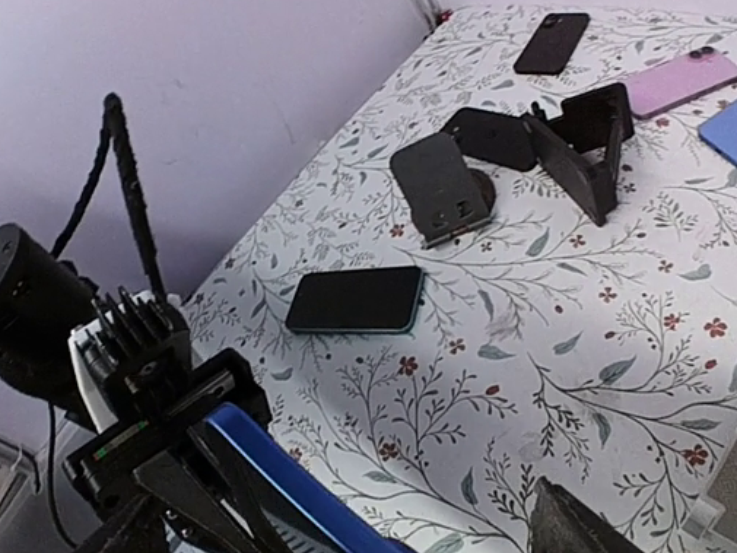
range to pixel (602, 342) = 13.7 in.
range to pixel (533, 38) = 23.9 in.
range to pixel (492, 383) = 14.8 in.
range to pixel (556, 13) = 24.3 in.
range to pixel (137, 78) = 22.6 in.
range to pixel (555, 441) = 12.8 in.
